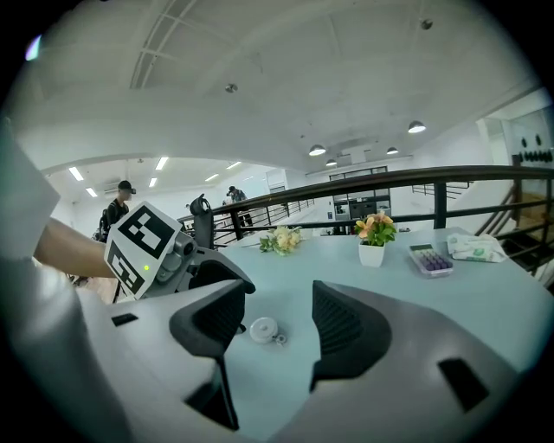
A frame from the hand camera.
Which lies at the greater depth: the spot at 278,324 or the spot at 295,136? The spot at 295,136
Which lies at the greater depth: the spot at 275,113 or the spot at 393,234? The spot at 275,113
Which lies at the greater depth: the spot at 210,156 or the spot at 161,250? The spot at 210,156
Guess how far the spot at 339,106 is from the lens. 2.77 m
